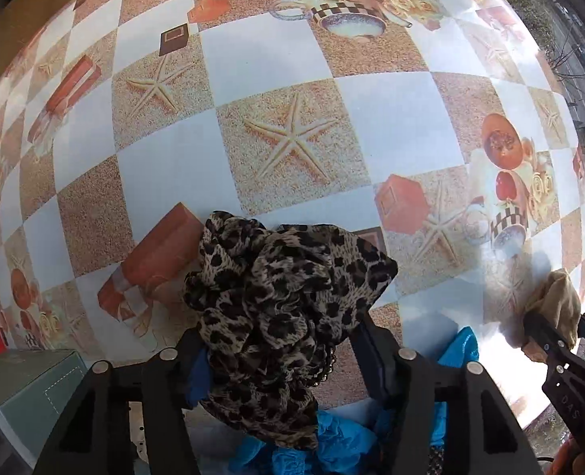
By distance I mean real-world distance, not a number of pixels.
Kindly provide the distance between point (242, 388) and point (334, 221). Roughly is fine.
3 inches
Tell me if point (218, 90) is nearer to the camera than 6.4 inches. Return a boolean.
true
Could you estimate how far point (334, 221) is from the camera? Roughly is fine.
5 inches
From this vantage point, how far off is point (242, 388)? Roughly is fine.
3 inches
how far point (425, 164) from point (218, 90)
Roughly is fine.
5 inches
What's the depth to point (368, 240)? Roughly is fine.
5 inches
